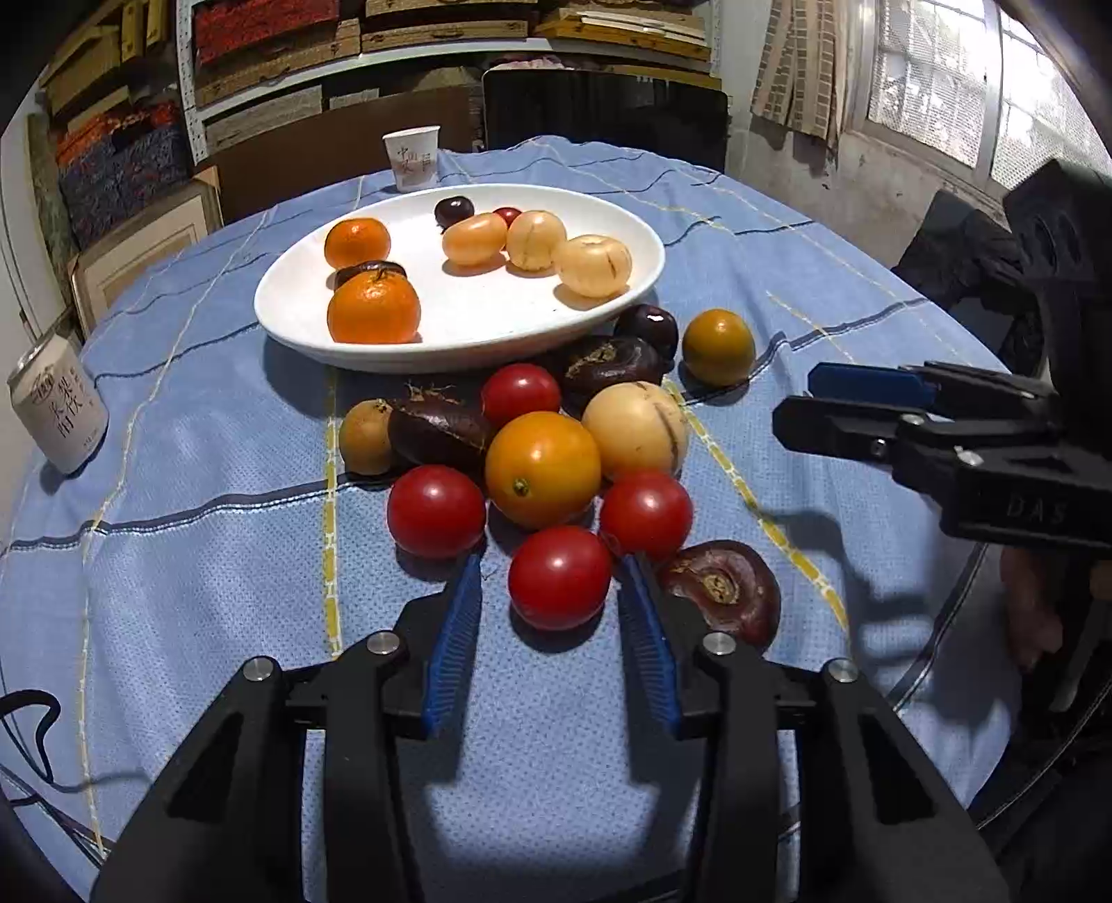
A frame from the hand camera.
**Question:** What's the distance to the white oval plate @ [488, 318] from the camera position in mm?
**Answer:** about 221 mm

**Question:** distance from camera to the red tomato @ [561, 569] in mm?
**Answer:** about 109 mm

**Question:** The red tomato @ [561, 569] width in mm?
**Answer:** about 27 mm

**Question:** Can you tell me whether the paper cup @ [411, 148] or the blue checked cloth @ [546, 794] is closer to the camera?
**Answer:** the blue checked cloth

